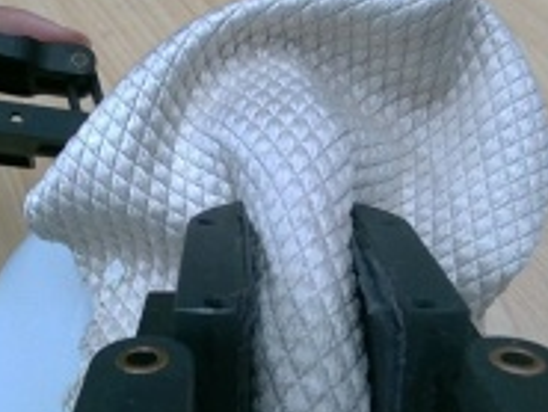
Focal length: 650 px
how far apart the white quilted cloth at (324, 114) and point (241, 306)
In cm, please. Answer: As the crow flies, the white quilted cloth at (324, 114) to point (241, 306) is 4.4 cm.
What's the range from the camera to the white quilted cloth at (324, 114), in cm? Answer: The camera sees the white quilted cloth at (324, 114) at a depth of 10.8 cm.
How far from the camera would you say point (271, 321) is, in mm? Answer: Point (271, 321) has a depth from the camera of 86 mm.
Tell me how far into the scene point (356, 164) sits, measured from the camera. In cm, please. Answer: The estimated depth of point (356, 164) from the camera is 11.3 cm.
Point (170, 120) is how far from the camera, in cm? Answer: Point (170, 120) sits 11.0 cm from the camera.
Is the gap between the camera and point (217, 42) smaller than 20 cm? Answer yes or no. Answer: Yes.
